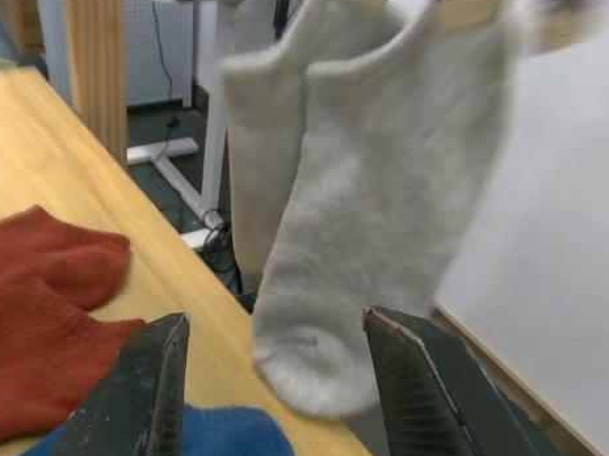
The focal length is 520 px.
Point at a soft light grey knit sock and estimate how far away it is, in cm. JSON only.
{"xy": [406, 117], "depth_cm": 18.2}
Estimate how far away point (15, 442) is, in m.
0.223
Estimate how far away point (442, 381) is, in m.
0.070
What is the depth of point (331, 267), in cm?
22.2
